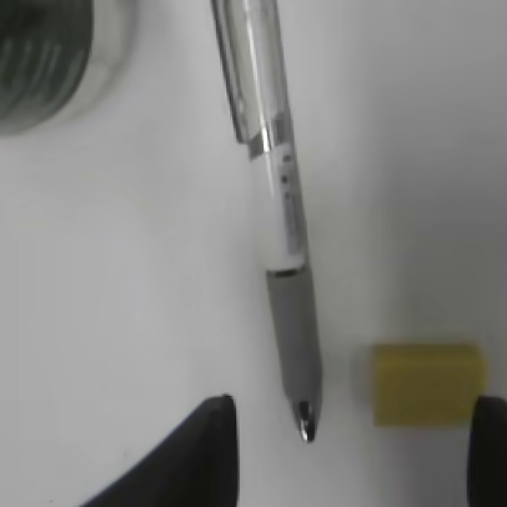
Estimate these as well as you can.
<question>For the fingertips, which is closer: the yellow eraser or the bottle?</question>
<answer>yellow eraser</answer>
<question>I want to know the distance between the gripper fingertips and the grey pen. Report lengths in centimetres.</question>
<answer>10</answer>
